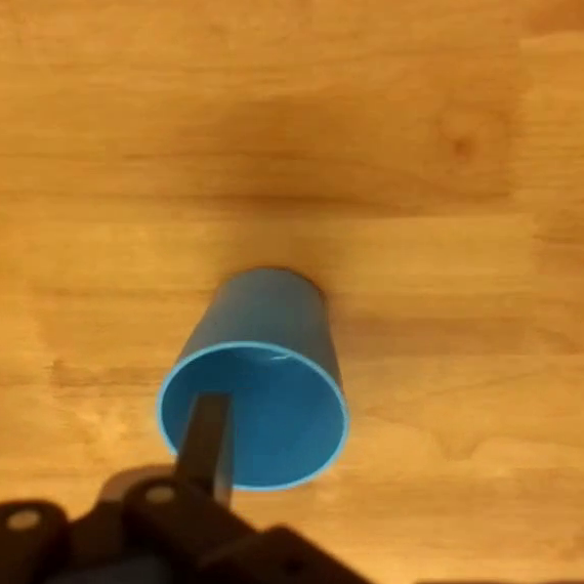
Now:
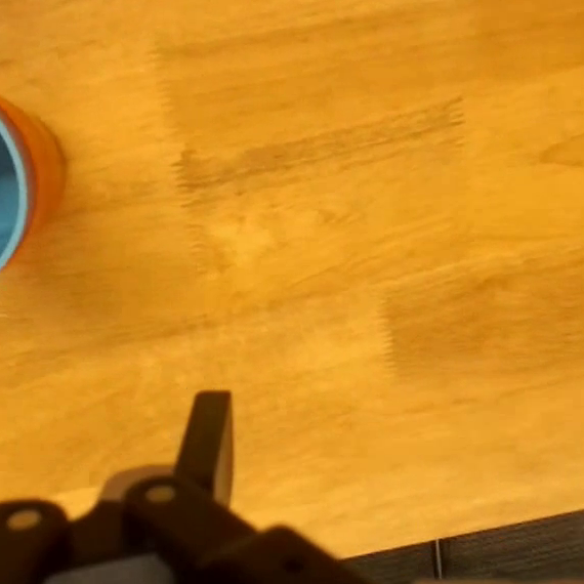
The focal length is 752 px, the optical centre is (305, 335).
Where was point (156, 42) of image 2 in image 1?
[32, 281]
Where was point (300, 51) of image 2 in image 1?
[160, 307]
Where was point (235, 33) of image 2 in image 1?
[102, 285]
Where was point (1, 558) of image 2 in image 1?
on the gripper
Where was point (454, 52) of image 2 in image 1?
hidden
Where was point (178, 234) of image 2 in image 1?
[50, 414]
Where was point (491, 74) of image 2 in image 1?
hidden
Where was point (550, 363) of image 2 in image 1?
[356, 542]
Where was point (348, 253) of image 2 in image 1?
hidden
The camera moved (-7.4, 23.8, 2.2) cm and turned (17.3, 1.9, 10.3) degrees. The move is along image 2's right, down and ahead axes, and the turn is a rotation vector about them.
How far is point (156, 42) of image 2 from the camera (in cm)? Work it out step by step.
Same point in image 1: (32, 281)
Lens distortion: small
Corrected for the turn = (32, 281) rotated by (-17.3, -1.9, -10.3) degrees = (9, 566)
Shift in y = 566 - 42 = 524 px
Pixels from centre = 566 - 335 = 231 px
Depth = (focal length * move down - pixels from centre * move ahead) / shift = (752 * 23.8 - 231 * 2.2) / 524 = (17897.6 - 508.2) / 524 = 17389.4 / 524 = 33.2 cm
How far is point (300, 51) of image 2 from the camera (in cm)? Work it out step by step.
Same point in image 1: (160, 307)
Lens distortion: small
Corrected for the turn = (160, 307) rotated by (-17.3, -1.9, -10.3) degrees = (146, 569)
Shift in y = 569 - 51 = 518 px
Pixels from centre = 569 - 335 = 234 px
Depth = (focal length * move down - pixels from centre * move ahead) / shift = (752 * 23.8 - 234 * 2.2) / 518 = (17897.6 - 514.8) / 518 = 17382.8 / 518 = 33.6 cm
